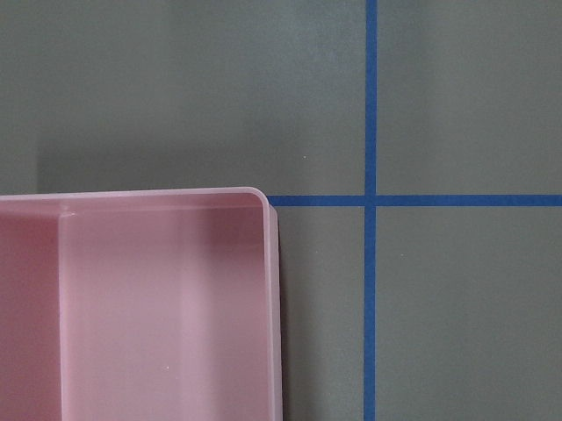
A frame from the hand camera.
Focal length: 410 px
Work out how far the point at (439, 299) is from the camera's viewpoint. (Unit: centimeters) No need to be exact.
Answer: Depth: 36cm.
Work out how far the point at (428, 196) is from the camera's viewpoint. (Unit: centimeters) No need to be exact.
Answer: Depth: 37cm.
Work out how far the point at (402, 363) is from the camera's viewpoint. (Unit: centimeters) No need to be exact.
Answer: Depth: 37cm.
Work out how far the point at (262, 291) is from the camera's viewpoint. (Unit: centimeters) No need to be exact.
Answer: Depth: 38cm.
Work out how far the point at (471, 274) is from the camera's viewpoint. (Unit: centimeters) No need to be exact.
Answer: Depth: 36cm.
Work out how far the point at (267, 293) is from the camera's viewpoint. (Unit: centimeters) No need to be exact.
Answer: Depth: 28cm.
